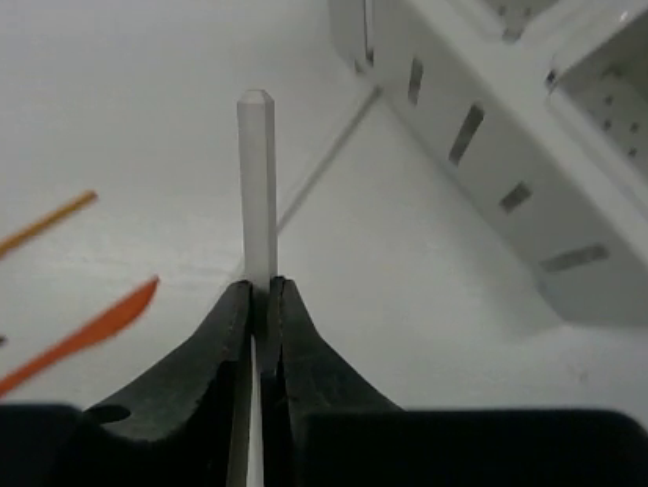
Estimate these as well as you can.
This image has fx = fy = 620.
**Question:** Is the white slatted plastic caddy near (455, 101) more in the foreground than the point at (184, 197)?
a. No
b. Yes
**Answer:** b.

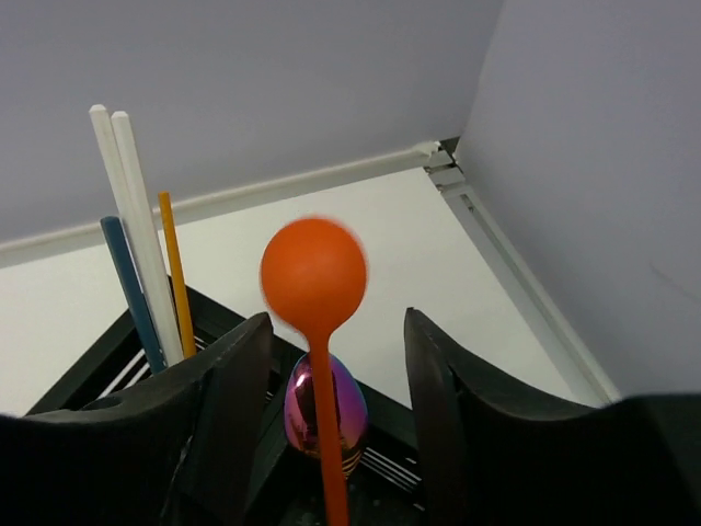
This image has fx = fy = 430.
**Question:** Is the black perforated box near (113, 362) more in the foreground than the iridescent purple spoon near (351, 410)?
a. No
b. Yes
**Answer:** a.

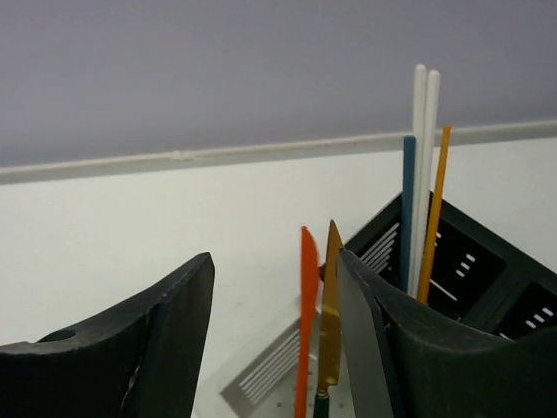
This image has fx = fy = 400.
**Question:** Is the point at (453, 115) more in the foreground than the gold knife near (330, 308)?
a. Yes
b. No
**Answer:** b.

